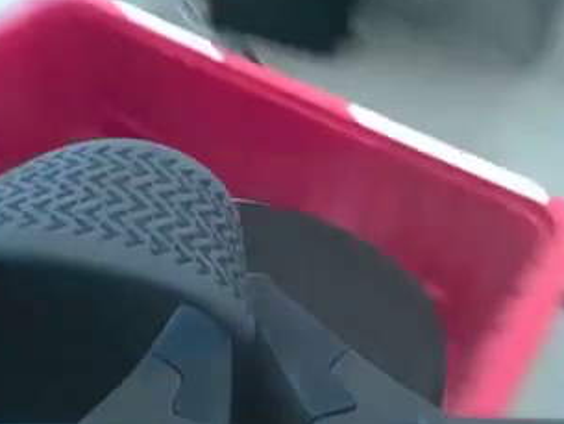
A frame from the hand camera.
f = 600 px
Compute the depth of the point at 563,374 in camera coordinates. I need it in cm. Leave out the unit.
161.2
Work out how far the point at 452,304 is from the camera's viewpoint. I need it in cm. Leave out the unit.
57.7
Which of the point at 47,78 and the point at 490,132 is at the greater distance from the camera?
point at 490,132
